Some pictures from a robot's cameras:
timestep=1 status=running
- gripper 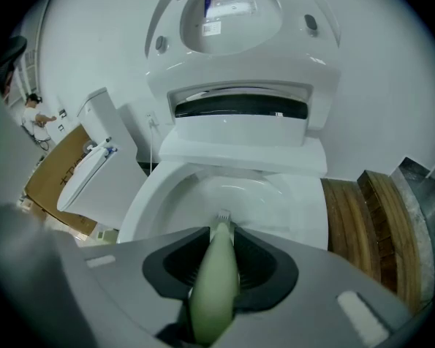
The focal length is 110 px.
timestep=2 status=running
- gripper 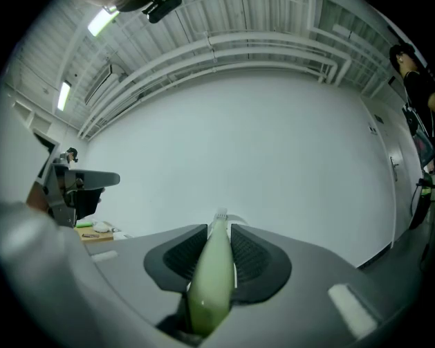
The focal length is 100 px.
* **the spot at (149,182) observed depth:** 87.1 centimetres.
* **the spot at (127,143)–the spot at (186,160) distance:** 107.8 centimetres.
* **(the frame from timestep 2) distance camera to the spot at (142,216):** 80.2 centimetres.
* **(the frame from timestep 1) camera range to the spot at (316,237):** 11.2 centimetres.
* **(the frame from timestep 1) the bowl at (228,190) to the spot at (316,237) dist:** 25.8 centimetres.
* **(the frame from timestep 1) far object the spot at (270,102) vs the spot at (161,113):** The spot at (161,113).
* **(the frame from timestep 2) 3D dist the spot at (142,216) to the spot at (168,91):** 166.0 centimetres.
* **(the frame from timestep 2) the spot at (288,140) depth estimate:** 66.4 centimetres.
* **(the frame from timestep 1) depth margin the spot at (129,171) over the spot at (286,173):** 36.1 centimetres.
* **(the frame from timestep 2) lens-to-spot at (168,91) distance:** 122.4 centimetres.
